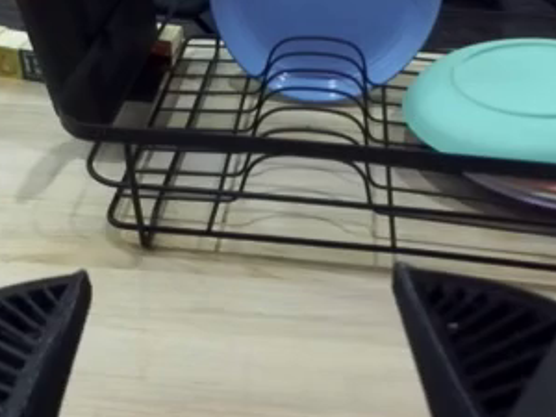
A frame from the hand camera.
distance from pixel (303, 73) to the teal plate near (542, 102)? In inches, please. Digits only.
7.5

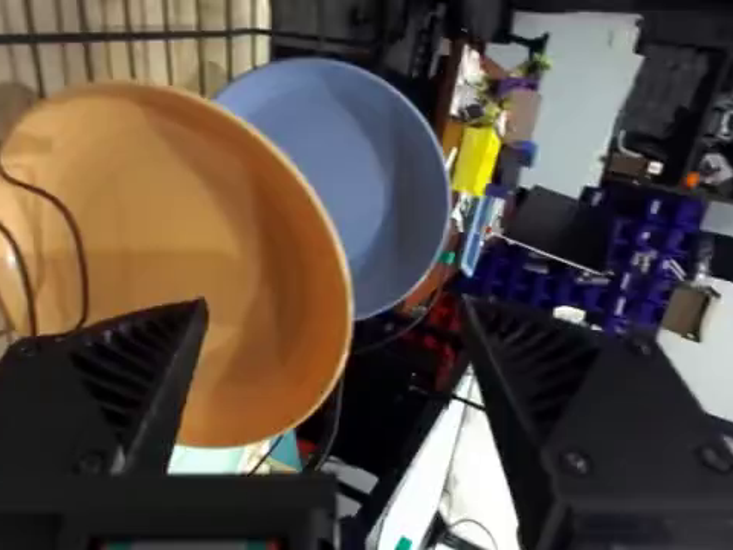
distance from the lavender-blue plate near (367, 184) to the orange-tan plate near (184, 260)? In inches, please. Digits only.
5.7

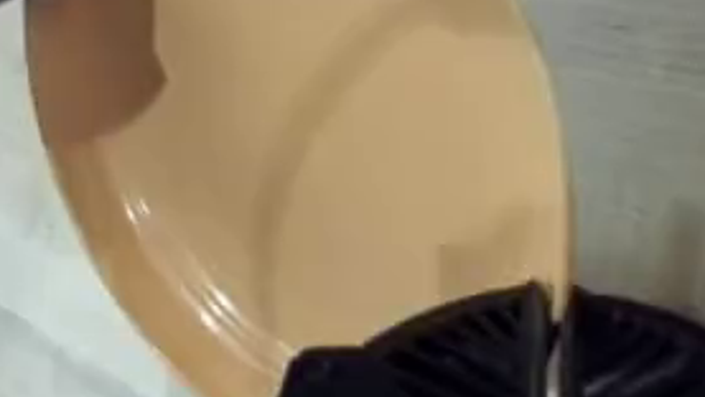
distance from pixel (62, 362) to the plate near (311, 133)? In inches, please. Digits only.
16.1

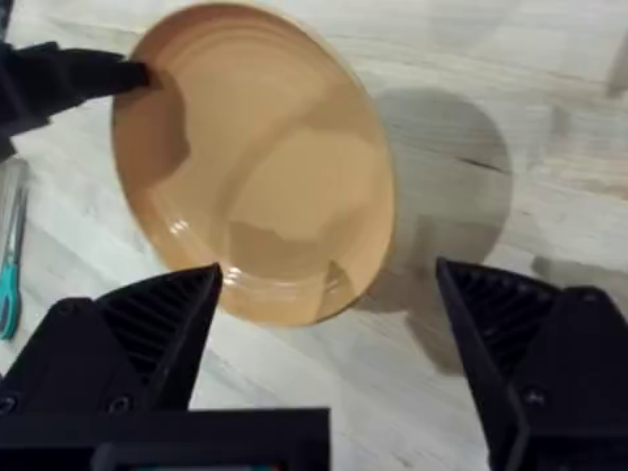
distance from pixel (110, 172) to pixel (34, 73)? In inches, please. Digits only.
14.9

